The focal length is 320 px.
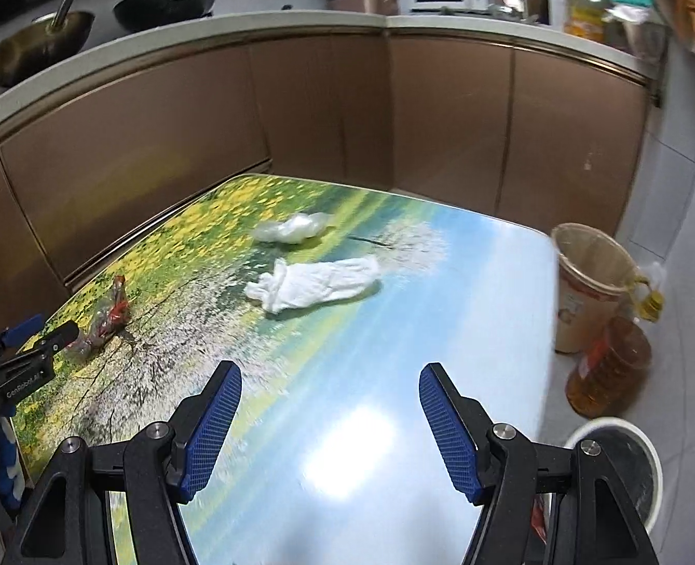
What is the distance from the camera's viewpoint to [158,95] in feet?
1.483

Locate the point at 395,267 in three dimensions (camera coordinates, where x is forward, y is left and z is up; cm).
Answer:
(34.8, -5.3, 1.7)

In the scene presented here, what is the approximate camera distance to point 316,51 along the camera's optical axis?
700mm

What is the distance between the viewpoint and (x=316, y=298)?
0.307 metres

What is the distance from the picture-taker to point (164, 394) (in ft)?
0.790

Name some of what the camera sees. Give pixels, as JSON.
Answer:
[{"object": "wok", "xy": [37, 41]}]

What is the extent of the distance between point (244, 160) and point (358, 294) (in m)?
0.538

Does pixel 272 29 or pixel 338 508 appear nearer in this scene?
pixel 338 508

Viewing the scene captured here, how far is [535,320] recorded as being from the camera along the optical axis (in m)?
0.274

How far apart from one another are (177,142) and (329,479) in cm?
63.4

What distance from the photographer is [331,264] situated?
1.064 ft

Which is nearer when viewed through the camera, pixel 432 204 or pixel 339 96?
pixel 432 204

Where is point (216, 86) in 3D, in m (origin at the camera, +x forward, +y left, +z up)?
(0.542, 0.271, 0.416)

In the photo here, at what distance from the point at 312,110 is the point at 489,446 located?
89.8 cm

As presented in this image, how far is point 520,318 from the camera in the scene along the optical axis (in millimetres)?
279

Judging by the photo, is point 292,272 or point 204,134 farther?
point 204,134

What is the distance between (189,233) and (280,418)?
340 millimetres

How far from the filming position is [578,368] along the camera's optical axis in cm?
61.6
